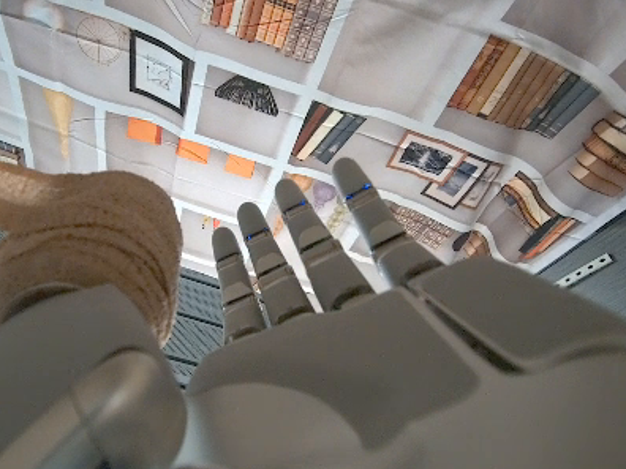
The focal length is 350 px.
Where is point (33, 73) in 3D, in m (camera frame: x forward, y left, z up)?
(0.519, 0.480, 0.257)

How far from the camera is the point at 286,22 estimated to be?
0.528 meters

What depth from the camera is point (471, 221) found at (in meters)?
0.792

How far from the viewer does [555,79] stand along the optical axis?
25.00 inches

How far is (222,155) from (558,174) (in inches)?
23.85

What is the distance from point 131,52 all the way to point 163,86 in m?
0.068

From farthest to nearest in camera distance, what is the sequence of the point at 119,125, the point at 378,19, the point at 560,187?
the point at 560,187
the point at 119,125
the point at 378,19

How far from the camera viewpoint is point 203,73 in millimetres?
556

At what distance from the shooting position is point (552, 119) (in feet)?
2.232

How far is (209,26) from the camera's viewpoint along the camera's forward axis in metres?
0.512

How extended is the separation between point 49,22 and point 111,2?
10.3 cm

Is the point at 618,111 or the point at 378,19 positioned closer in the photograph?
the point at 378,19

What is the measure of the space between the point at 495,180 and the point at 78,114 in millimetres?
795

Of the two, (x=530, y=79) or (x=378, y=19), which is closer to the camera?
(x=378, y=19)

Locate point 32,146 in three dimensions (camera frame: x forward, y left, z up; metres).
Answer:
(0.622, 0.576, 0.168)

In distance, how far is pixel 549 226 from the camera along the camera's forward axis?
2.523ft

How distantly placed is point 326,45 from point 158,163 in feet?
1.223

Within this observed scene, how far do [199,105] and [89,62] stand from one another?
19.2 cm

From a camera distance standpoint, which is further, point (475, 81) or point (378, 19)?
point (475, 81)

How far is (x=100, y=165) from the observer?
25.75 inches

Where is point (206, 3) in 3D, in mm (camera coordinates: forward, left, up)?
(491, 159, 314)

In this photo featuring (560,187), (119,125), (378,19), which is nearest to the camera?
(378,19)

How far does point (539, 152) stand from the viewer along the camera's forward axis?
0.718 meters
